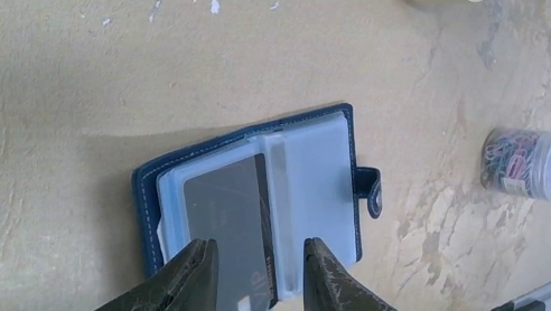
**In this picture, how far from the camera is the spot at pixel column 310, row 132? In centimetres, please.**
26.4 centimetres.

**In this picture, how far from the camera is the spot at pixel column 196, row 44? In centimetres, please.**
22.4 centimetres.

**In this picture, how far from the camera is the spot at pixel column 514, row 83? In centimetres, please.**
44.4 centimetres.

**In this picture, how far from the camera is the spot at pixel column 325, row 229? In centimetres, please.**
28.2 centimetres.

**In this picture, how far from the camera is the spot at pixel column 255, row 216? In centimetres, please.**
24.1 centimetres.

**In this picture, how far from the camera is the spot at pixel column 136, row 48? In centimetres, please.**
20.5 centimetres.

